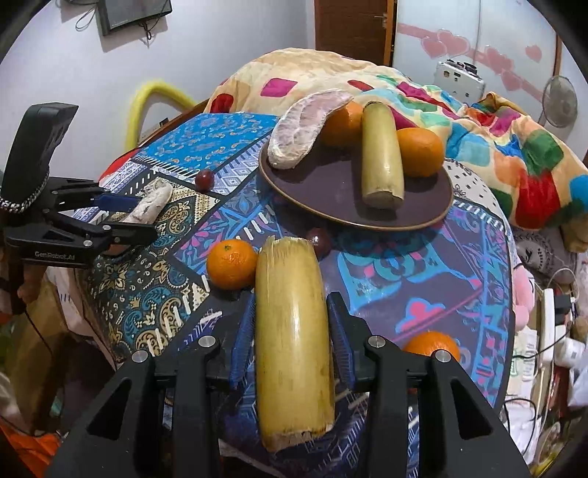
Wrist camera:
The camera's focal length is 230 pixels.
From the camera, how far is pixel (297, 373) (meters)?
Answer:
Around 0.08 meters
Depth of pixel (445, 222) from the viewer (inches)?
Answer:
Around 7 inches
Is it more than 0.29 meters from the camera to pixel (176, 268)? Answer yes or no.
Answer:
No
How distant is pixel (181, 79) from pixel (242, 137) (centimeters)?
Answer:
Around 128 centimeters
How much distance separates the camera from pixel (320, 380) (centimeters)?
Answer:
Around 8 centimeters
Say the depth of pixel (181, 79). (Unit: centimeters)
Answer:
Around 102 centimeters
